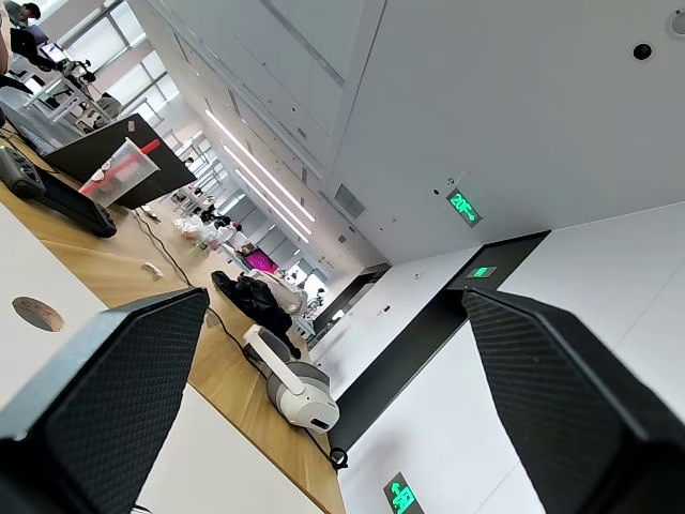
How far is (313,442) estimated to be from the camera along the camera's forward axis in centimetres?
65.3

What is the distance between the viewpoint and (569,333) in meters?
0.064

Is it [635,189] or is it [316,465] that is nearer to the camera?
[316,465]

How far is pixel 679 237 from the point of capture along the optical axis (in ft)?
4.581

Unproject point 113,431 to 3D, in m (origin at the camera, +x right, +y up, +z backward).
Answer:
(-0.043, -0.030, -0.062)

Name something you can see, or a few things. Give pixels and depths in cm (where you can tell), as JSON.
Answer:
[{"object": "white lamp-like fixture", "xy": [289, 387], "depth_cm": 61.0}, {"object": "clear plastic cup", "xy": [122, 165]}, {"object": "green exit sign", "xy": [462, 206]}, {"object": "dark doorway", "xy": [429, 344]}]

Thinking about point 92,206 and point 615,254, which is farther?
point 615,254

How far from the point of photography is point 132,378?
6.7 cm

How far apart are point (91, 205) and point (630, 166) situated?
2217 mm

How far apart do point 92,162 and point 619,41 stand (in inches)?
76.14

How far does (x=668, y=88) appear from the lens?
1.284 m

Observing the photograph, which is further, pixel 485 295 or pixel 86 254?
pixel 86 254

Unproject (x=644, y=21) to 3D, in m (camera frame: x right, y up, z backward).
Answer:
(1.162, 0.970, -1.189)

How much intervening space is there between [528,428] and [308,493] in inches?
19.71

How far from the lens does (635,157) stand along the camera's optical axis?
5.166ft

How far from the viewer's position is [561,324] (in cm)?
6.6

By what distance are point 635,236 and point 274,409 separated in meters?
1.937

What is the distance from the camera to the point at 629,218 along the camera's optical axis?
5.773 ft
